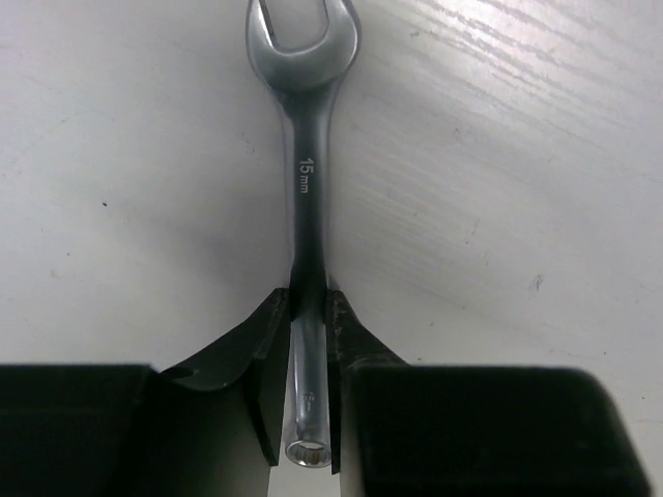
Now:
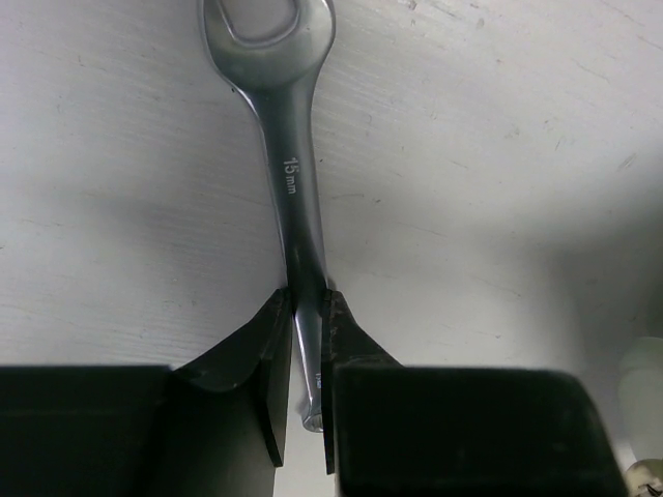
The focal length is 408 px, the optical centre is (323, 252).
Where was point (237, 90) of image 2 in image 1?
moved
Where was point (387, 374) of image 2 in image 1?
on the gripper
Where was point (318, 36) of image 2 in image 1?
moved
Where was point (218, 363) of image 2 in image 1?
on the gripper
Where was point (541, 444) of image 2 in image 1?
on the gripper
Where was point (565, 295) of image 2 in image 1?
out of view
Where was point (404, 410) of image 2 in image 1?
on the gripper
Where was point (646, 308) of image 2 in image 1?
out of view
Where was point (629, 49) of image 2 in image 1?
out of view
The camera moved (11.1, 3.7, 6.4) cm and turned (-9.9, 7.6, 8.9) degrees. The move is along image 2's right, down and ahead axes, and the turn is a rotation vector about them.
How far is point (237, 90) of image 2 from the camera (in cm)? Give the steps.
Same point in image 1: it moved, so can't triangulate
Depth ≈ 10.3 cm
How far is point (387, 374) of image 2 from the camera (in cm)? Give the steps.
Same point in image 1: it moves with the camera, so can't triangulate
Depth ≈ 3.4 cm
